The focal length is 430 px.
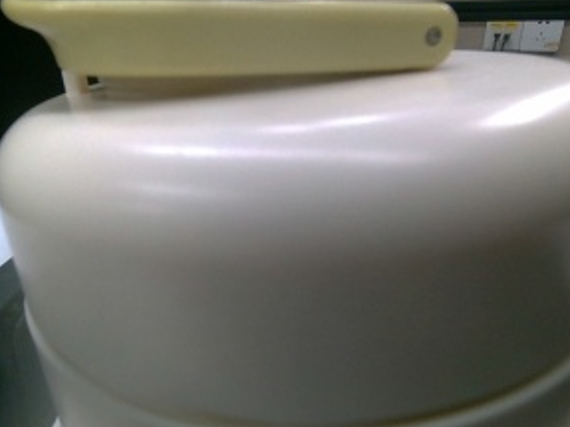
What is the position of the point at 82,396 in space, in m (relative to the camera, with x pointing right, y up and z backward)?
(-0.028, -0.026, -0.059)

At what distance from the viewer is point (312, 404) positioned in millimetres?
49

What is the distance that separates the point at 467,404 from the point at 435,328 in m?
0.013

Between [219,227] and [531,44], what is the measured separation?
4.364 ft

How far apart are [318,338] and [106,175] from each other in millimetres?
29

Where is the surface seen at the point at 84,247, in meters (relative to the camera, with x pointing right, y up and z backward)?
(-0.022, -0.004, -0.047)

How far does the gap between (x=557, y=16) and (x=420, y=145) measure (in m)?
1.311

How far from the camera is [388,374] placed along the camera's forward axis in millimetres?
49

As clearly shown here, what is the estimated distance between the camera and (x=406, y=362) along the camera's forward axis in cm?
4.9

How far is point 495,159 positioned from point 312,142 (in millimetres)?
19

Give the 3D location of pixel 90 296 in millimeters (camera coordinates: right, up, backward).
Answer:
(-23, -10, -49)

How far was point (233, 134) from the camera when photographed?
47 millimetres

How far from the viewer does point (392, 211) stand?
4.4cm

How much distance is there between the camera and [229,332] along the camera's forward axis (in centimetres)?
4.6

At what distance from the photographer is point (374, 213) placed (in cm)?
4.4

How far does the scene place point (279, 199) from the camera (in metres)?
0.044

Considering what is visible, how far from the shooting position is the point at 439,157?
46 millimetres
